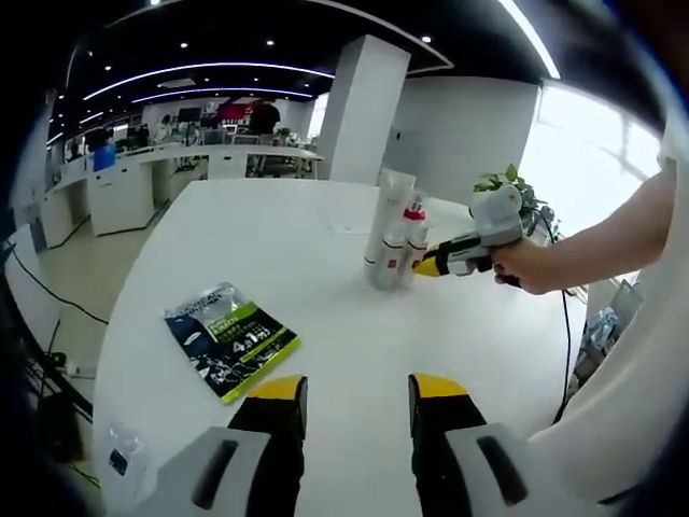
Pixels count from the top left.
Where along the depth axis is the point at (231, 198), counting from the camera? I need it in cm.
The range from the camera to the point at (231, 198) is 60.7 centimeters.

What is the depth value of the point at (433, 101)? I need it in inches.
The point at (433, 101) lies at roughly 98.9 inches from the camera.

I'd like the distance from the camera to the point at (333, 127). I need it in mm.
The camera sees the point at (333, 127) at a depth of 2408 millimeters.

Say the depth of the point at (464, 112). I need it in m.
The point at (464, 112) lies at roughly 2.189 meters from the camera.

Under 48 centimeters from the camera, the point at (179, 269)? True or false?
True.

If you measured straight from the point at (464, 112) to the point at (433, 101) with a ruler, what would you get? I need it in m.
Taking depth into account, the point at (464, 112) and the point at (433, 101) are 0.600 meters apart.

